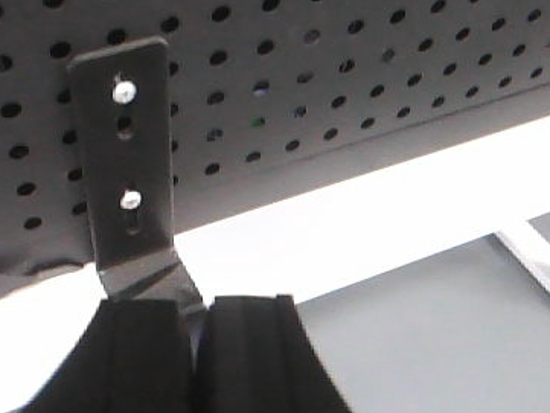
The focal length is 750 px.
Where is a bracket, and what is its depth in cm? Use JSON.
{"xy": [118, 84], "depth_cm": 21.6}
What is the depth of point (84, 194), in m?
0.241
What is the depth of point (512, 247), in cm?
138.4
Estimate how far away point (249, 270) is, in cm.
27.7
